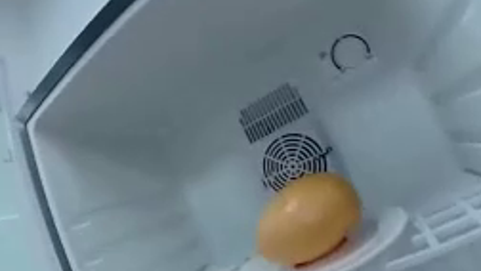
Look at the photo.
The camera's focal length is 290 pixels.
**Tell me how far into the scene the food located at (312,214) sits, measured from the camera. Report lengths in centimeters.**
It's about 20.9 centimeters away.

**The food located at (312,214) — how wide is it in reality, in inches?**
I'd say 2.5 inches.

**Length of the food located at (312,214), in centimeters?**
8.9 centimeters.

